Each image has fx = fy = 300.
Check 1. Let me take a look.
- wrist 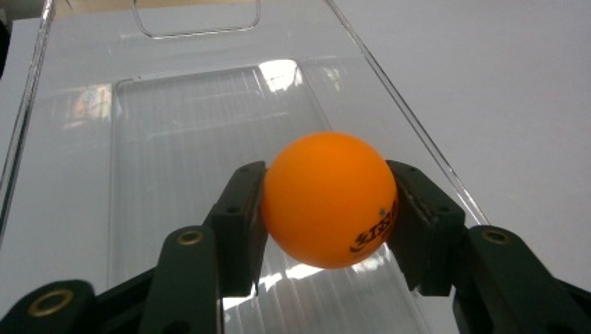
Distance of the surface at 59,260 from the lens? Roughly 0.160 meters from the viewpoint.
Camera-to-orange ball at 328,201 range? Maybe 0.066 meters.
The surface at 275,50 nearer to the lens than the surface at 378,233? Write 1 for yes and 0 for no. 0
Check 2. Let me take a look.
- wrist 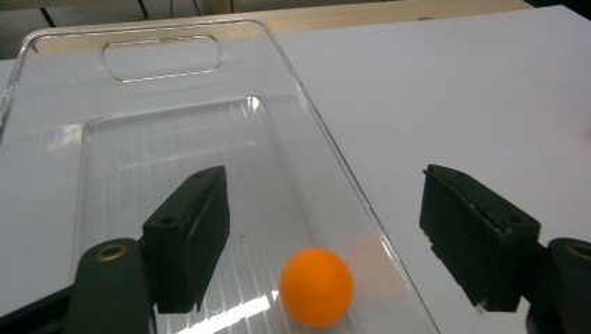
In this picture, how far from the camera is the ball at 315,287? 0.148 meters.
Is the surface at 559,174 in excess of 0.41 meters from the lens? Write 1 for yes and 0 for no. 0
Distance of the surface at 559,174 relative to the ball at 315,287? It's about 0.264 meters.
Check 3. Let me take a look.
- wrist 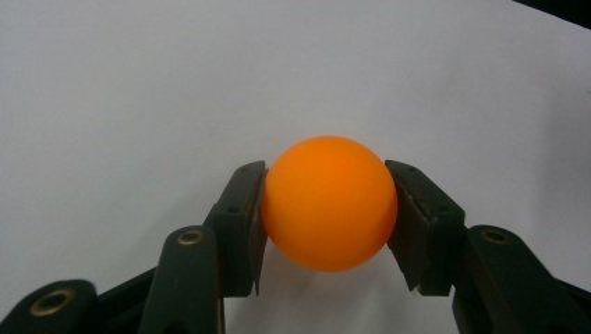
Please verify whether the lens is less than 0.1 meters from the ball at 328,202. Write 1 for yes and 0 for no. 1
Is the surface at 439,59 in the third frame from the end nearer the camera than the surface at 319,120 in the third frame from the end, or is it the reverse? The closer one is the surface at 319,120 in the third frame from the end.
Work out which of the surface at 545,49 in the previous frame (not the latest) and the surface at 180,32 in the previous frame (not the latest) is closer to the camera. Should be the surface at 180,32 in the previous frame (not the latest).
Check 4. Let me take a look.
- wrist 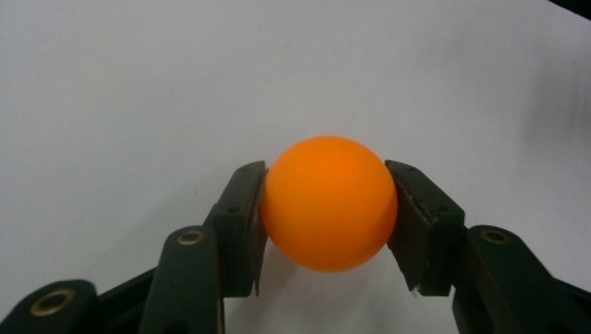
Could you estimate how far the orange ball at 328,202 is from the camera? 0.062 meters, roughly.
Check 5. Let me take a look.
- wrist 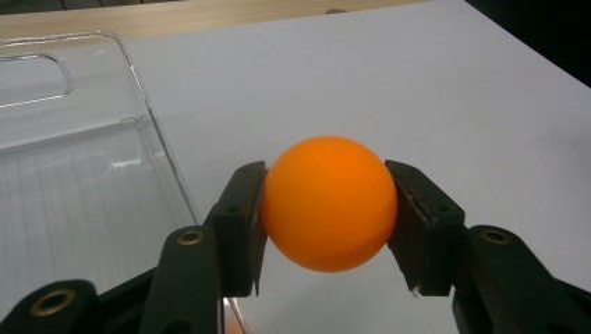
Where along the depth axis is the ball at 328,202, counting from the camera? Approximately 0.063 meters.
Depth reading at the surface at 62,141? The depth is 0.218 meters.
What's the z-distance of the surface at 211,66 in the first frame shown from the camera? The surface at 211,66 in the first frame shown sits about 0.255 meters away.
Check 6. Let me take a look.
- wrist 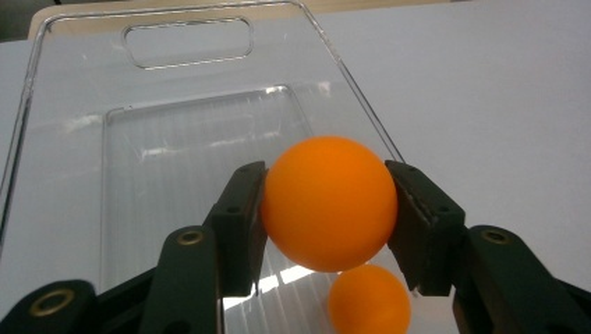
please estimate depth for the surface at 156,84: About 0.246 meters.
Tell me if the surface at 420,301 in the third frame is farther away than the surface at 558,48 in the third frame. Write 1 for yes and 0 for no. 0
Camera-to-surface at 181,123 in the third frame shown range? It's about 0.146 meters away.
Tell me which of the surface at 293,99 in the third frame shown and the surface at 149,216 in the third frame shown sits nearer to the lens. The surface at 149,216 in the third frame shown sits closer.
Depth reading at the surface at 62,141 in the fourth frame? Depth: 0.131 meters.
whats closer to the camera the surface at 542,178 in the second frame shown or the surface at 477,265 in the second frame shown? The nearer one is the surface at 477,265 in the second frame shown.
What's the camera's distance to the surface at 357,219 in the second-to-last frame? I'd estimate 0.064 meters.
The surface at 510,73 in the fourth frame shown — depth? It's 0.219 meters away.
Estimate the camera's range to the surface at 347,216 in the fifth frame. I'd estimate 0.063 meters.
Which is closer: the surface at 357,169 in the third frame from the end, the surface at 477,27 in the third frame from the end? That's the surface at 357,169 in the third frame from the end.
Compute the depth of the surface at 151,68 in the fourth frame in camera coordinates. 0.161 meters, roughly.
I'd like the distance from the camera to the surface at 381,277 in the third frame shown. Maybe 0.118 meters.
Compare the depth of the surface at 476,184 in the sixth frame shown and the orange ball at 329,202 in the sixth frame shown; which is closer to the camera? The orange ball at 329,202 in the sixth frame shown is in front.
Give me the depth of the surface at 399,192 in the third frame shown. I'd say 0.076 meters.
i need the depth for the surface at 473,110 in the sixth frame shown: The surface at 473,110 in the sixth frame shown sits about 0.275 meters away.
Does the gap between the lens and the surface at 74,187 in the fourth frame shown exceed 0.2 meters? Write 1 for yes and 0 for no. 0
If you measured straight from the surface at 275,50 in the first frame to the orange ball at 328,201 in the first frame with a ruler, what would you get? I'd say 0.238 meters.
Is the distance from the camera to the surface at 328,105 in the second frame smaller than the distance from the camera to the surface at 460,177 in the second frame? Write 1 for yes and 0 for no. 0
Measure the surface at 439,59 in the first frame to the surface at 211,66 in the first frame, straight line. Just about 0.215 meters.
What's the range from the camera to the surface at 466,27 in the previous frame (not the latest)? Close to 0.465 meters.
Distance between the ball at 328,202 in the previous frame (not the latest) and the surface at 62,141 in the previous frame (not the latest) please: That's roughly 0.236 meters.
